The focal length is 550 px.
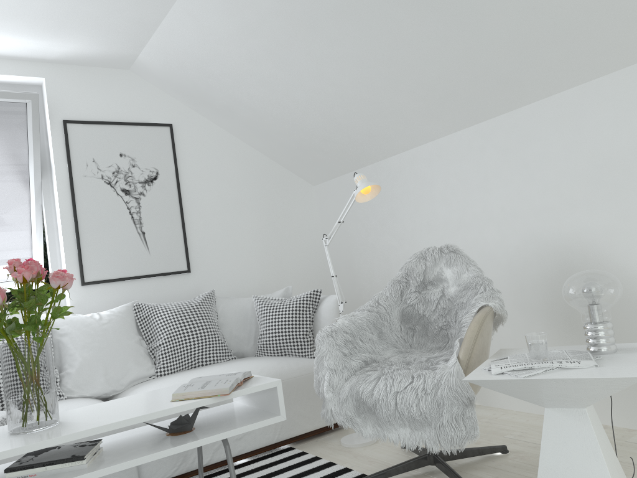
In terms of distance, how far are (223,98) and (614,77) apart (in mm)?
2379

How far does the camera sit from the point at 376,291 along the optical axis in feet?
13.1

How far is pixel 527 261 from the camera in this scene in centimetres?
294

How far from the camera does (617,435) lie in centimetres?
249

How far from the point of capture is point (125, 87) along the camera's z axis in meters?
3.80

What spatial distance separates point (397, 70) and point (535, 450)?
1.98 meters

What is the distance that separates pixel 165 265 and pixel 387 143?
67.6 inches

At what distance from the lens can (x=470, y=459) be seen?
246 centimetres

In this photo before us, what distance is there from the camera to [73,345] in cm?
297

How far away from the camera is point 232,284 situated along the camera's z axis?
13.3ft

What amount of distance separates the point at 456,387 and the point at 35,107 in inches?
116

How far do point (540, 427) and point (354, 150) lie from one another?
208 centimetres

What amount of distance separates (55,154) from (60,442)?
89.7 inches

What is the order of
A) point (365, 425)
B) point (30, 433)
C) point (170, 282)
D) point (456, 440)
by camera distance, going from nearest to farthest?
point (30, 433)
point (456, 440)
point (365, 425)
point (170, 282)

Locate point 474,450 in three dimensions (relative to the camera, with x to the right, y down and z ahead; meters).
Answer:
(0.69, 0.94, 2.44)

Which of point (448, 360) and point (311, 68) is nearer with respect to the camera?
point (448, 360)

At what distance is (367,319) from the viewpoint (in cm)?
259

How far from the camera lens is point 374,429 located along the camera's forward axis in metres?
2.16

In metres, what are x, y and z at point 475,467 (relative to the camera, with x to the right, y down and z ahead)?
(0.67, 0.97, 2.36)

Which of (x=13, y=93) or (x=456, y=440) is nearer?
(x=456, y=440)

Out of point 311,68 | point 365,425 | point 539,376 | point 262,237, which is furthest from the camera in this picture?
point 262,237

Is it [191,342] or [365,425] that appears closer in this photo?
[365,425]

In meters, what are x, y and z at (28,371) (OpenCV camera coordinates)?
(-0.98, 0.45, 1.87)
